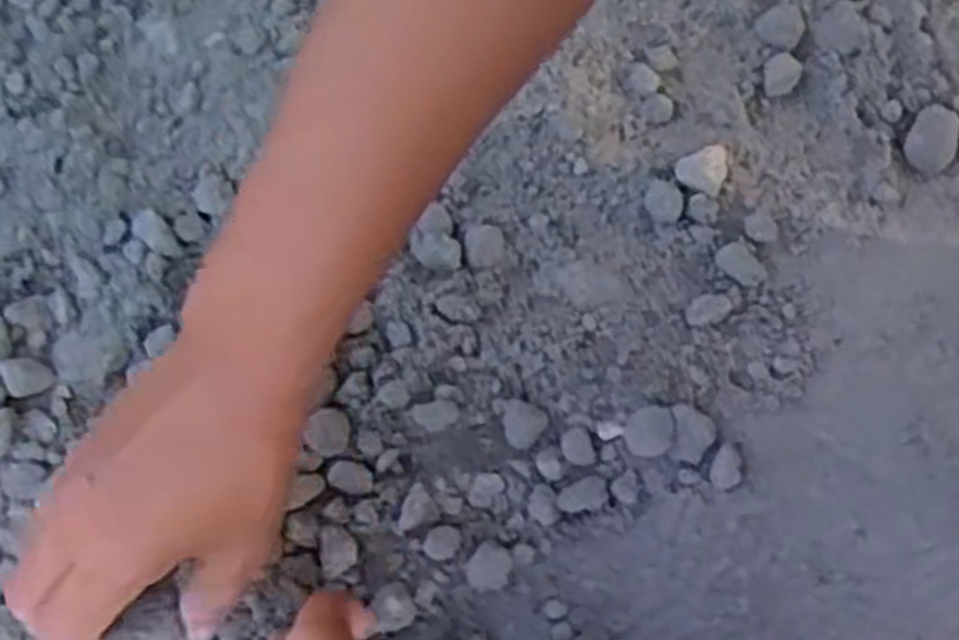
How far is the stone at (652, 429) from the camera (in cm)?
48.0
